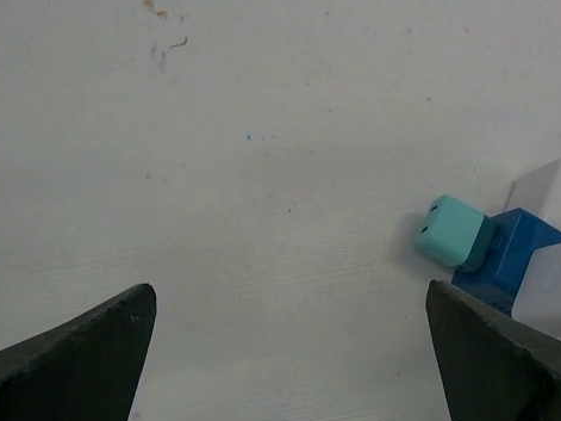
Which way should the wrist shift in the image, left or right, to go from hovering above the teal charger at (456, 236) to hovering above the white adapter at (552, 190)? right
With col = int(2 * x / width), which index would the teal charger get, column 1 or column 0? column 1
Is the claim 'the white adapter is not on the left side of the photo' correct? yes
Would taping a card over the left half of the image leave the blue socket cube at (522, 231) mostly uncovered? yes
